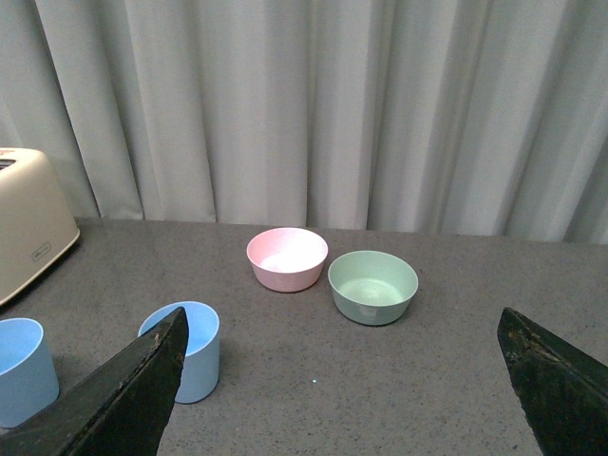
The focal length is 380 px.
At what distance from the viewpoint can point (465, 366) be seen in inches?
17.12

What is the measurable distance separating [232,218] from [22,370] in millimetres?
430

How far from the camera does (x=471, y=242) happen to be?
2.208 feet

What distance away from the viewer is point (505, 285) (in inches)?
22.26

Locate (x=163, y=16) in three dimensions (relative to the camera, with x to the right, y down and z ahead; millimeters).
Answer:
(-198, -304, 526)

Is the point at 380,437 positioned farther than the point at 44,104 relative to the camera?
No

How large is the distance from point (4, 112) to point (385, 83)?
61.9cm

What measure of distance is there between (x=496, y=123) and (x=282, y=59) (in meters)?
0.36

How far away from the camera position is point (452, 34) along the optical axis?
0.53m

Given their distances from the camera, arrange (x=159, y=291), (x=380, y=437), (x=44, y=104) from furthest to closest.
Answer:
(x=44, y=104) > (x=159, y=291) > (x=380, y=437)

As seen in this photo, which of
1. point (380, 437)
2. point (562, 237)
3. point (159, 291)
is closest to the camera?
point (380, 437)

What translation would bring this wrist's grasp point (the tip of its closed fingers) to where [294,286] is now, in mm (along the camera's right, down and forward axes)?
(-21, 53, 433)

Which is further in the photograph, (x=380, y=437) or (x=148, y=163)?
(x=148, y=163)

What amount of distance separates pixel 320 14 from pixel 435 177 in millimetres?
326

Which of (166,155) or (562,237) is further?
(562,237)

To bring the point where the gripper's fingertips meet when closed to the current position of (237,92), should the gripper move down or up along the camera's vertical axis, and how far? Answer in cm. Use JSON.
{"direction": "up", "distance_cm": 24.2}

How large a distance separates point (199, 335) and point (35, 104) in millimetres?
483

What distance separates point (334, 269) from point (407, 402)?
0.642 feet

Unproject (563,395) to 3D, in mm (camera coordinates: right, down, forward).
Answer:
(53, 33, 76)

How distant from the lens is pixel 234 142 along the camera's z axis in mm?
640

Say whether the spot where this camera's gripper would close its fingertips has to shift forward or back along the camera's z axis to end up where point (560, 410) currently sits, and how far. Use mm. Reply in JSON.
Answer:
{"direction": "back", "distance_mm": 23}

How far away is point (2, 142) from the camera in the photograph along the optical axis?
64.6 cm

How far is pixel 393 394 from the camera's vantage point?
401 millimetres

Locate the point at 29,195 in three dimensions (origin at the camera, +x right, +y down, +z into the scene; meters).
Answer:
(-0.388, -0.053, 0.530)

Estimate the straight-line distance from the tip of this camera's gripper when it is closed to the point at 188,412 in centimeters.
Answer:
34.7

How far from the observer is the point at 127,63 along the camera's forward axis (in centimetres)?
58.0

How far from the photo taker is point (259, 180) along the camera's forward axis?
2.186 feet
